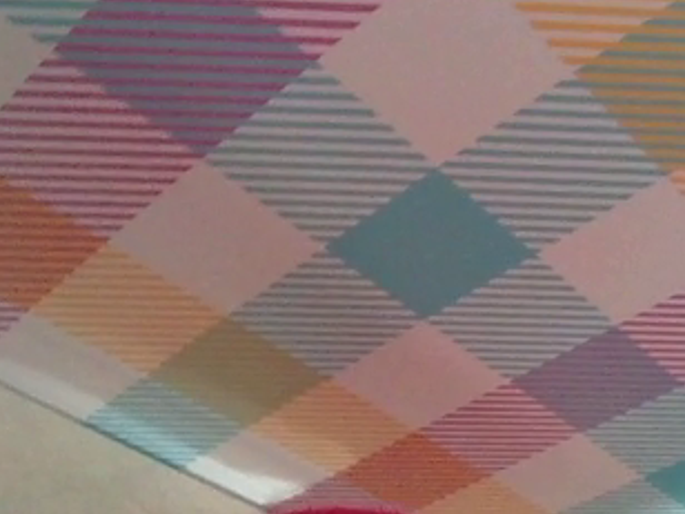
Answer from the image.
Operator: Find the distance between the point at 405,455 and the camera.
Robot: 26.0 inches
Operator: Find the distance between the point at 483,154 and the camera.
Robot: 17.9 inches
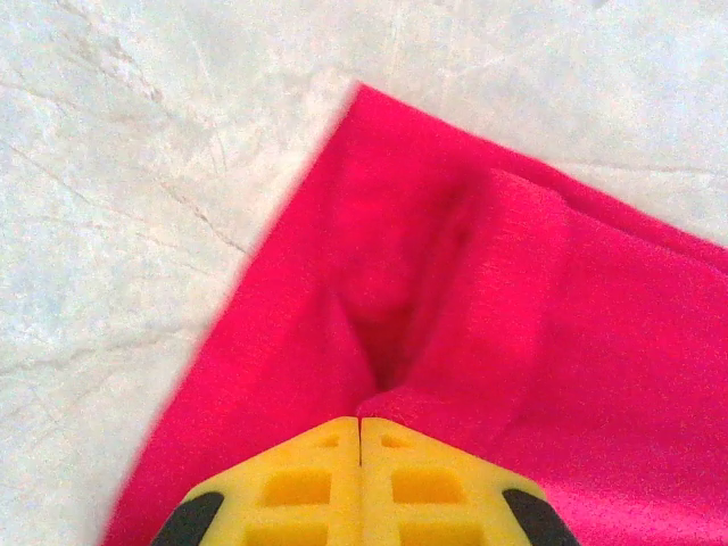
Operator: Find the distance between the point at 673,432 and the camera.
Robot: 5.3 inches
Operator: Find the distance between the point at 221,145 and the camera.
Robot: 5.4 inches
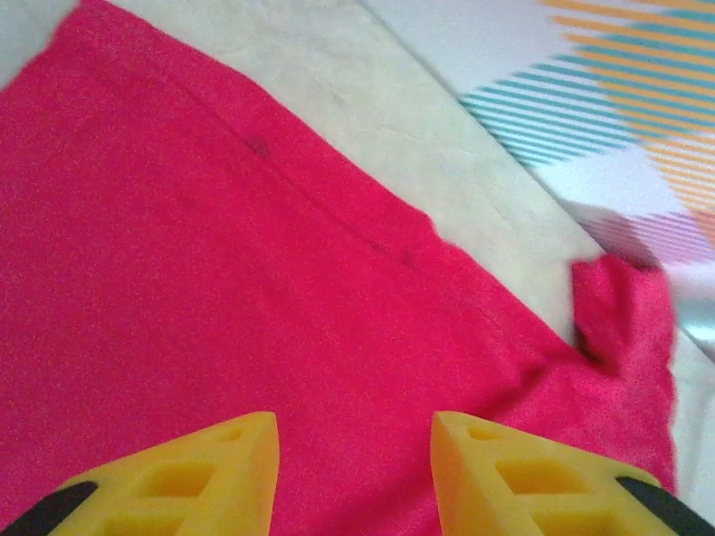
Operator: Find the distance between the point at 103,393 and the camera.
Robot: 6.6 inches
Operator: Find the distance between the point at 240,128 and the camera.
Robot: 7.7 inches
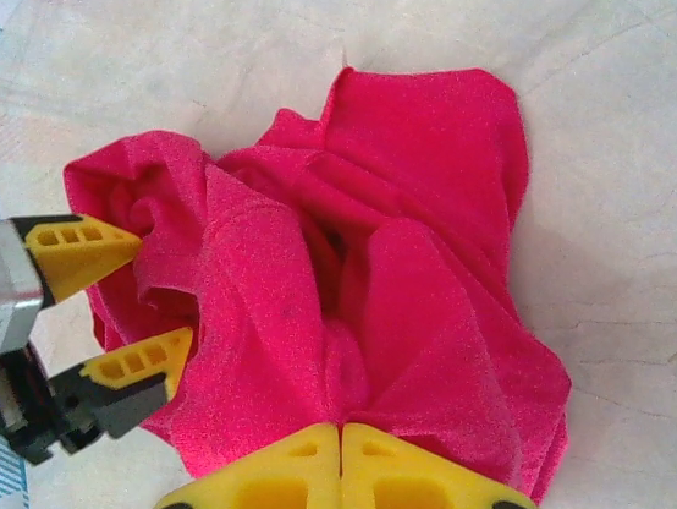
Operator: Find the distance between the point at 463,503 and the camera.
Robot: 2.4 inches
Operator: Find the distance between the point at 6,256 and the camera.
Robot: 7.2 inches
